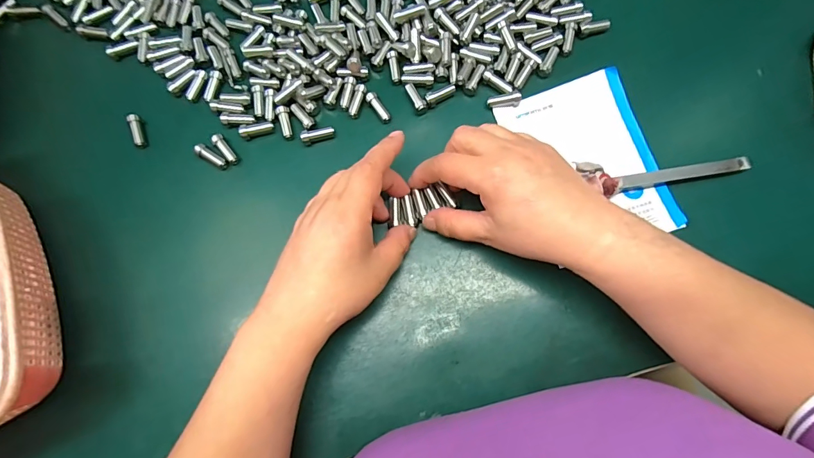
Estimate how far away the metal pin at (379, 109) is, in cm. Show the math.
Edge pixels: (367, 92), (388, 122)
Physical size ≈ 3.0 cm
Size in the image = √((388 - 367)² + (122 - 92)²) = 37 px
Focal length ≈ 420 px
Depth = focal length × physical size / size in the image = 420 × 3.0 / 37 = 34.1 cm
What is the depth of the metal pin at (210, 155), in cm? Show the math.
Edge pixels: (194, 145), (226, 168)
Physical size ≈ 3.2 cm
Size in the image = √((226 - 194)² + (168 - 145)²) = 39 px
Depth = focal length × physical size / size in the image = 420 × 3.2 / 39 = 34.5 cm
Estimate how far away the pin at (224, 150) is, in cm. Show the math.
Edge pixels: (213, 134), (236, 164)
Physical size ≈ 3.0 cm
Size in the image = √((236 - 213)² + (164 - 134)²) = 38 px
Depth = focal length × physical size / size in the image = 420 × 3.0 / 38 = 33.2 cm
